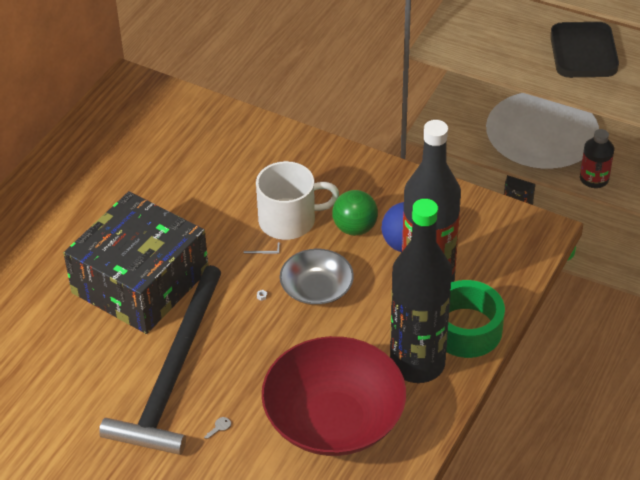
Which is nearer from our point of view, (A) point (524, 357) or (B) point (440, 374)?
(B) point (440, 374)

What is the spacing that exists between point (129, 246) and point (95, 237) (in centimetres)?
5.2

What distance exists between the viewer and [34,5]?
226.0 cm

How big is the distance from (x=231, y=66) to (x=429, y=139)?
2.009 metres

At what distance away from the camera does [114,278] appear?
6.861 feet

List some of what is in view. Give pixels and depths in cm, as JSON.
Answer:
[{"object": "bowl", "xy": [316, 276], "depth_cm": 219.9}]

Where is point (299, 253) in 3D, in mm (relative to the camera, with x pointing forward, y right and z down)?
(2200, -29, 19)

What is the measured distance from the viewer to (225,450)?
6.570 feet

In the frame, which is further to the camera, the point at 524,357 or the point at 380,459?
the point at 524,357

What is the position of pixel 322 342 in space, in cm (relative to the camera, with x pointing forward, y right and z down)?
(206.0, 0.3, 13.7)

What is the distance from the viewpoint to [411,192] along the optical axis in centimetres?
203.8

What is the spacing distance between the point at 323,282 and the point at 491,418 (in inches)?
42.28

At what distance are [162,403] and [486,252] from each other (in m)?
0.530

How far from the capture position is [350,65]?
3916mm

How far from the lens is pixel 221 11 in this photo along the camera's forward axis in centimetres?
407.2

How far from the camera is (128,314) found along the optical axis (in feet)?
6.987

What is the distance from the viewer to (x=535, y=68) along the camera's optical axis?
3.153 metres
